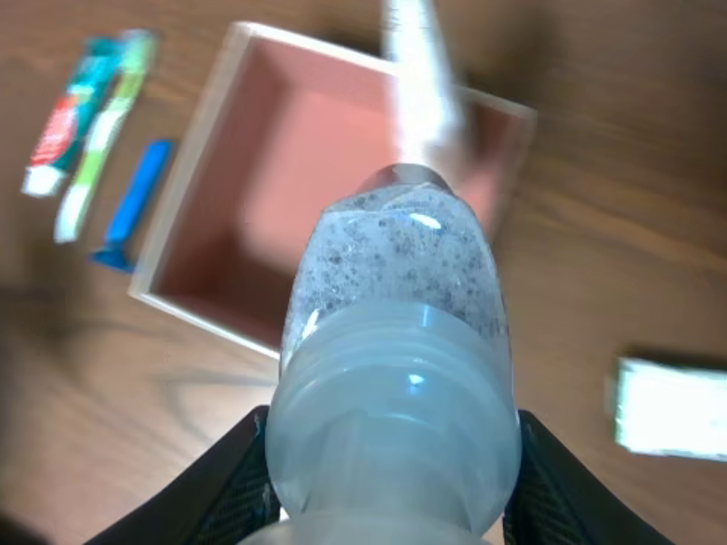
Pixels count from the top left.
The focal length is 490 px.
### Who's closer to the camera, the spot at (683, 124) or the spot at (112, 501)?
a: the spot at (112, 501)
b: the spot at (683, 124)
b

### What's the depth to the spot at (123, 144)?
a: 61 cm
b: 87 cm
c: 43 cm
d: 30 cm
c

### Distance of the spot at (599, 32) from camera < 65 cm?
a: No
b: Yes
b

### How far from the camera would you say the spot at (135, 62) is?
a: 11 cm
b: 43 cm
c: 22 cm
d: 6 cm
b

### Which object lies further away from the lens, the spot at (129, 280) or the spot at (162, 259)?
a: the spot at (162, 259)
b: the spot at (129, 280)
b

